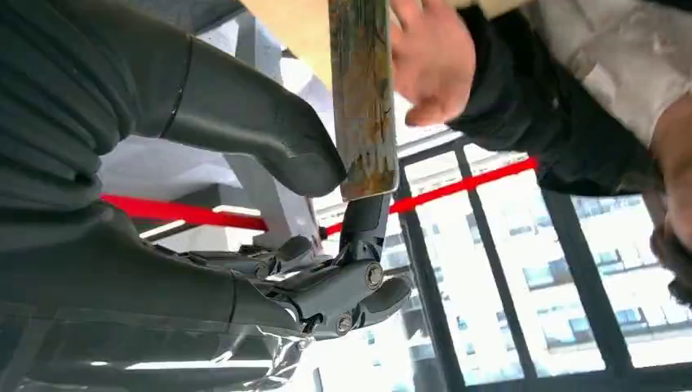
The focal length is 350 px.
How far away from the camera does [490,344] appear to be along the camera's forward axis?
124.95 inches

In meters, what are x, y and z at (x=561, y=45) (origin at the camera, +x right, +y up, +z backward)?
(0.412, 0.295, -0.671)

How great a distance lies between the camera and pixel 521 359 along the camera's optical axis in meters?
3.05

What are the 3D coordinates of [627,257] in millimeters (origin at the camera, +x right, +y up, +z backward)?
(2277, -475, -2827)

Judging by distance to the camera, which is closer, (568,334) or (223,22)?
(223,22)

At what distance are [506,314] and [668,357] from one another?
3.696 feet

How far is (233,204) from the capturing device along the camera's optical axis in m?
3.15

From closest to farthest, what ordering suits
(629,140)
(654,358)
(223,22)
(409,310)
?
(629,140) → (223,22) → (654,358) → (409,310)

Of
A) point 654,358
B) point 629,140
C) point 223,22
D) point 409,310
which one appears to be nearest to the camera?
point 629,140

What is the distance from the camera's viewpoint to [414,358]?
3.49 meters

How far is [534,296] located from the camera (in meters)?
3.09

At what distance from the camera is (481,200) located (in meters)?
3.40

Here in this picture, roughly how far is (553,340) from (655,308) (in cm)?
77.4

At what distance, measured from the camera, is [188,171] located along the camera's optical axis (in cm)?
275.9

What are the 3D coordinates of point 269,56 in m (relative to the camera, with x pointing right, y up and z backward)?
(-0.314, 0.581, -1.437)

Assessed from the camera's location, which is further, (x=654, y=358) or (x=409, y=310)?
(x=409, y=310)

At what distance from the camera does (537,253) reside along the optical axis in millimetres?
3139

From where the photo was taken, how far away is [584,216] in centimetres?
299.2

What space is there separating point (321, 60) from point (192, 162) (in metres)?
2.37

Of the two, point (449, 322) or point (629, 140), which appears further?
point (449, 322)

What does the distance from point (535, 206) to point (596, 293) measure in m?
0.85

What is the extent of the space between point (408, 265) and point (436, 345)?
787 mm

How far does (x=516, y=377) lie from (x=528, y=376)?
0.10 metres
